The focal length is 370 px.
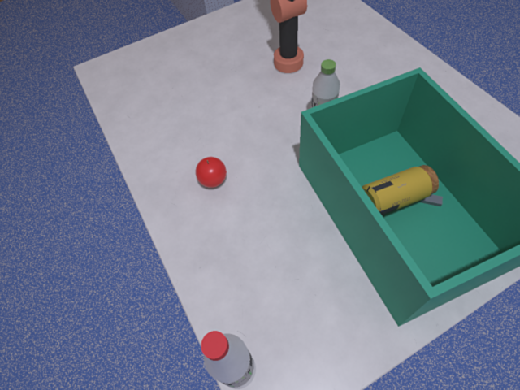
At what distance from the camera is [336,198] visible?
67.6cm

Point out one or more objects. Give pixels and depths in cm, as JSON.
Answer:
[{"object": "bottle", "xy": [227, 359], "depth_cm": 44.5}, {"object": "block", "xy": [433, 200], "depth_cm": 74.1}]

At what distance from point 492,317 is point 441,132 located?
2.797 ft

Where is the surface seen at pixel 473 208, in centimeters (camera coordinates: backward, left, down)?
(-71.2, -41.4, 2.6)

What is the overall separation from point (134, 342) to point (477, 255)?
109.2 cm

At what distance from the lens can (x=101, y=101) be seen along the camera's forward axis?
977 mm

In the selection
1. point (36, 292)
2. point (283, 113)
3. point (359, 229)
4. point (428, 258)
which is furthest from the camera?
point (36, 292)

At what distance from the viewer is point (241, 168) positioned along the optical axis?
0.831m

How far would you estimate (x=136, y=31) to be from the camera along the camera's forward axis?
2.209 meters

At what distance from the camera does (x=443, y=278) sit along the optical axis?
66.7cm

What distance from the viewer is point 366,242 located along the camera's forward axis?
0.624 m

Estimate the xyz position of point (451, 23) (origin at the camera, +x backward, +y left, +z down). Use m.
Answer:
(-2.044, -1.065, -0.952)

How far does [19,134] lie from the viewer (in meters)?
1.824

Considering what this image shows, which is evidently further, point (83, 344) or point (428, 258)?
point (83, 344)

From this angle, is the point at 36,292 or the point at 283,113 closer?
the point at 283,113

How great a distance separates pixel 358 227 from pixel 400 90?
0.304 meters

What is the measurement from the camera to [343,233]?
28.17 inches

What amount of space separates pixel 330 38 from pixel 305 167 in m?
0.485
